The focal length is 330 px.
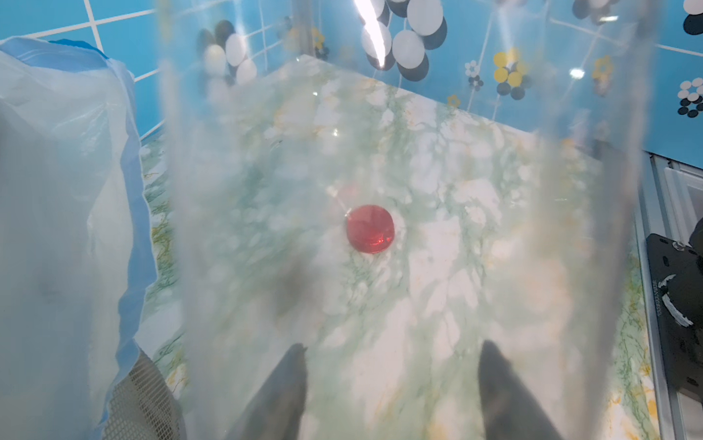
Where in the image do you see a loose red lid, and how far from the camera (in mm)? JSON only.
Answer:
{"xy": [369, 229], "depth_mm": 436}

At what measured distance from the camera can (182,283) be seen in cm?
39.7

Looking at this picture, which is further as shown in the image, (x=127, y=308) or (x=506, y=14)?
(x=506, y=14)

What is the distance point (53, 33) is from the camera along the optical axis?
427 mm

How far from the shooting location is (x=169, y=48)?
55.3cm

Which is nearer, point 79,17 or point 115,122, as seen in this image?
point 115,122

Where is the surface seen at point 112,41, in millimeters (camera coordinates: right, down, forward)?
(-340, -242, 482)

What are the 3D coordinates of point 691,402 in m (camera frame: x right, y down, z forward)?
(0.335, 0.168, 0.313)

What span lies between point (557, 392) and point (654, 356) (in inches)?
5.03

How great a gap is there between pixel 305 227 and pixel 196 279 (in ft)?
0.435

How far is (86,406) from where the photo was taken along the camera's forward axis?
5.66 inches

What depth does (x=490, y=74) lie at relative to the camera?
1.967ft

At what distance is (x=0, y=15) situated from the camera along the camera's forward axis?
386 millimetres

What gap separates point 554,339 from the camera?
0.353 metres

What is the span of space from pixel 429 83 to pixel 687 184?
1.632 feet

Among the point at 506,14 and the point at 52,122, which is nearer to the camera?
the point at 52,122

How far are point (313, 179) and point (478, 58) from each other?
40.5cm

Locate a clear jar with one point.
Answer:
(410, 127)

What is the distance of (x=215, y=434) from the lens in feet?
1.023
